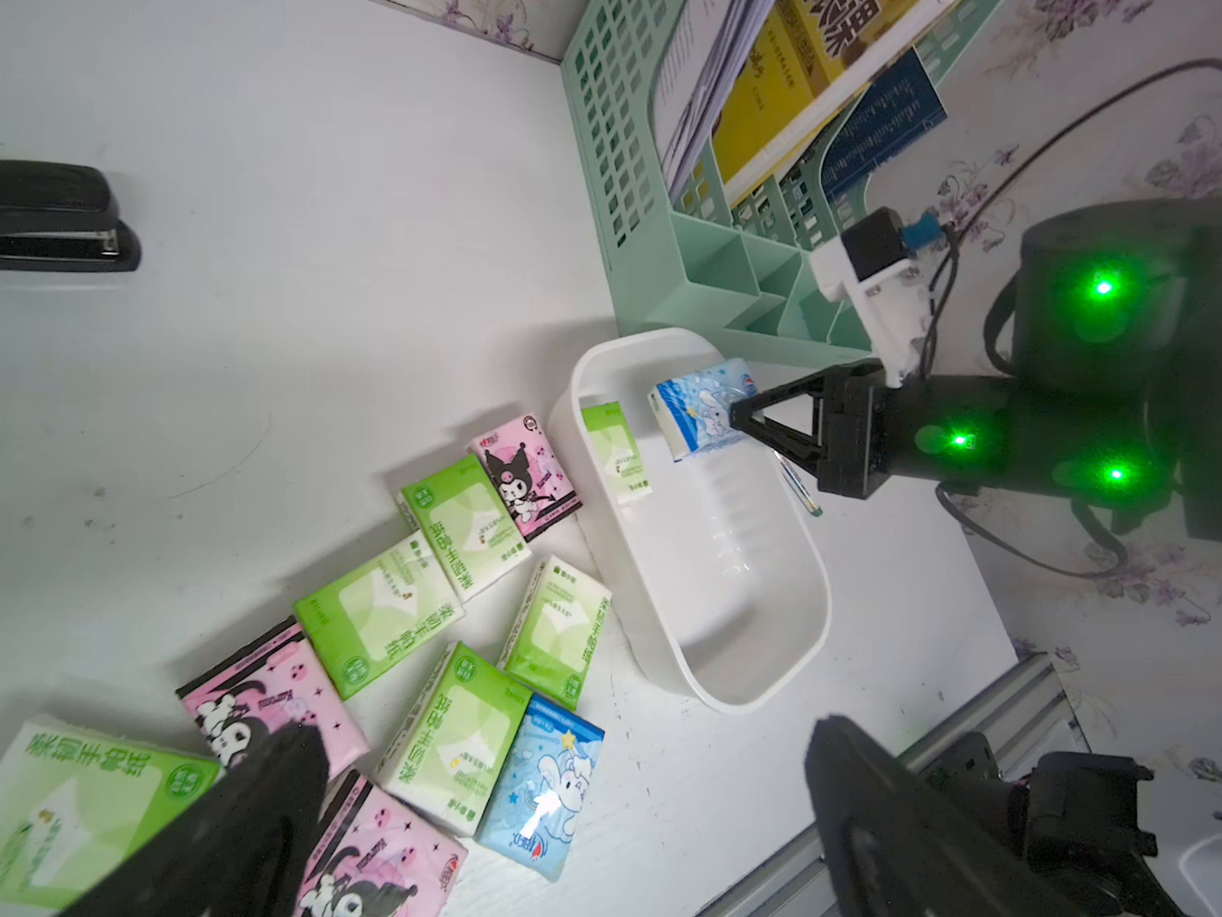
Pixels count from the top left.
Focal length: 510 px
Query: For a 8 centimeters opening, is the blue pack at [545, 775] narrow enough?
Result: Yes
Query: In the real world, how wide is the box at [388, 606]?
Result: 5.1 centimeters
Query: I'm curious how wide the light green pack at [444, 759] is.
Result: 5.6 centimeters
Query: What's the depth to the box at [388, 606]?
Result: 27.6 centimeters
